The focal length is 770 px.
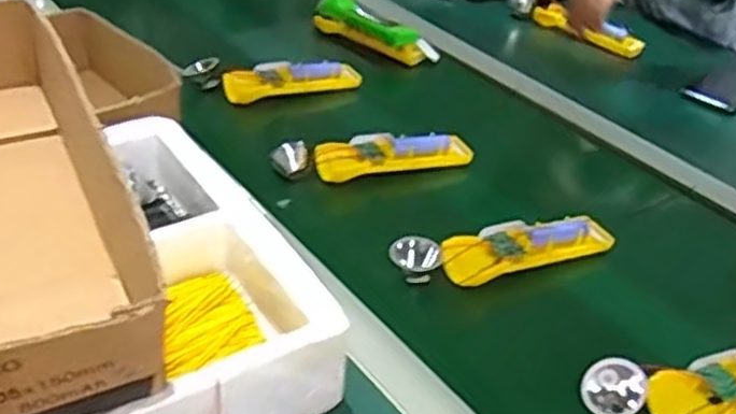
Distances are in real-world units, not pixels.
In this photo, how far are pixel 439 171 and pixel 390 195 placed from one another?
0.191 feet

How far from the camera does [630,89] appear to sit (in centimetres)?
111.1

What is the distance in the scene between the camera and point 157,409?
43.9cm

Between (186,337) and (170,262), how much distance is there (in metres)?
0.080

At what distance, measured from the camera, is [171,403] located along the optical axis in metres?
0.442

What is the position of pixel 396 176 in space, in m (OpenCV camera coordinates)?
(0.030, -0.031, 0.804)

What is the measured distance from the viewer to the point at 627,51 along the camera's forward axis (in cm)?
108.3

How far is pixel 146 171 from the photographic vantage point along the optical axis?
0.689 meters

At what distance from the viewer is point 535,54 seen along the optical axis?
1174 mm

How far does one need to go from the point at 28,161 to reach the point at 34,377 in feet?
0.945

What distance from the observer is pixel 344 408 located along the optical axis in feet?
1.776

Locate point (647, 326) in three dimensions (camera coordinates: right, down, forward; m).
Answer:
(0.320, 0.137, 0.879)

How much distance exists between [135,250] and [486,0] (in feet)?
2.974

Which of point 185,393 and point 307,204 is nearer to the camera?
point 185,393

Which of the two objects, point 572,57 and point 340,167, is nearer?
point 340,167

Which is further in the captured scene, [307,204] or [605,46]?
[605,46]

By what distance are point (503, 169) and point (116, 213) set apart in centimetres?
71.3

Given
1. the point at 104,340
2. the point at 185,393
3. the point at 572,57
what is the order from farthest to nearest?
the point at 572,57, the point at 185,393, the point at 104,340

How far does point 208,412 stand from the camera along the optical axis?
46.3 centimetres

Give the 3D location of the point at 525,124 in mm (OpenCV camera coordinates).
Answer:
(216, -114, 1057)

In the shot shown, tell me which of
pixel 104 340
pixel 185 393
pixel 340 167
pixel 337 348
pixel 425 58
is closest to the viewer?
pixel 104 340

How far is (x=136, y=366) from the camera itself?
1.367 feet

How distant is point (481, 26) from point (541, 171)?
0.901ft
